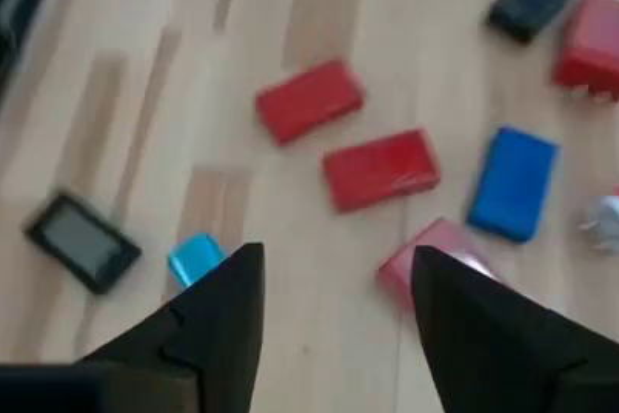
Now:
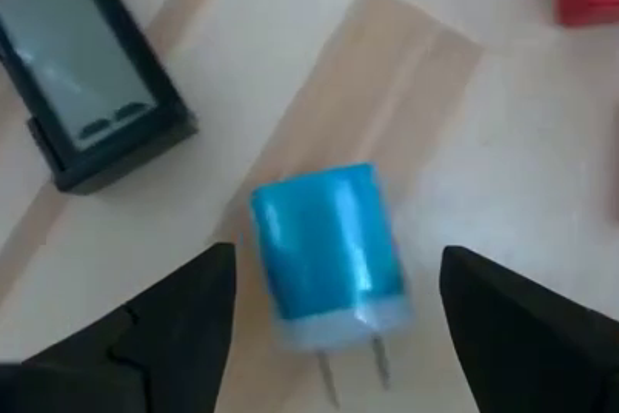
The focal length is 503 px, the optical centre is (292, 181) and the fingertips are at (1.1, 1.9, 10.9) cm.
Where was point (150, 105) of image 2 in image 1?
[117, 248]
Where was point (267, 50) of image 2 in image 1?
[161, 206]
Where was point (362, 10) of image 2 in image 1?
[194, 175]
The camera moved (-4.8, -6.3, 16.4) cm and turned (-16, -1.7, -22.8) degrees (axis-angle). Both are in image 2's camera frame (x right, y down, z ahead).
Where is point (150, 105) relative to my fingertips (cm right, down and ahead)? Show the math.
Same point in image 1: (117, 248)
Lens distortion: small
Without the rotation = (117, 248) rotated by (16, 1.7, 22.8) degrees = (145, 39)
Shift in y = 39 − 105 = -66 px
Pixels from centre = 39 − 181 = -142 px
Depth = (focal length × move down − pixels from centre × move ahead) ÷ shift = (503 × (-6.3) − (-142) × 16.4) ÷ (-66) = (-3168.9 − (-2328.8)) ÷ (-66) = -840.1 ÷ (-66) = 12.7 cm
Right of the camera = (x − centre x) × depth ÷ focal length = (150 − 292) × 12.7 ÷ 503 = -3.6 cm
Down from the camera = (y − centre y) × depth ÷ focal length = (105 − 181) × 12.7 ÷ 503 = -1.9 cm
Offset = (right, down, depth) − fingertips = (-3.6, -1.9, 12.7) − (1.1, 1.9, 10.9) = (-4.7, -3.8, 1.8) cm
Between the fingers? no
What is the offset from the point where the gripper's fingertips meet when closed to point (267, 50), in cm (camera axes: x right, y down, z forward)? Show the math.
Same point in image 1: (161, 206)
Lens distortion: small
Without the rotation = (161, 206) rotated by (16, 1.7, 22.8) degrees = (201, 15)
Shift in x = 201 − 267 = -66 px
Pixels from centre = 201 − 292 = -91 px
Depth = (focal length × move right − pixels from centre × move ahead) ÷ shift = (503 × (-4.8) − (-91) × 16.4) ÷ (-66) = (-2414.4 − (-1492.4)) ÷ (-66) = -922 ÷ (-66) = 14.0 cm
Right of the camera = (x − centre x) × depth ÷ focal length = (267 − 292) × 14.0 ÷ 503 = -0.7 cm
Down from the camera = (y − centre y) × depth ÷ focal length = (50 − 181) × 14.0 ÷ 503 = -3.6 cm
Offset = (right, down, depth) − fingertips = (-0.7, -3.6, 14.0) − (1.1, 1.9, 10.9) = (-1.8, -5.5, 3.1) cm
Between the fingers? no
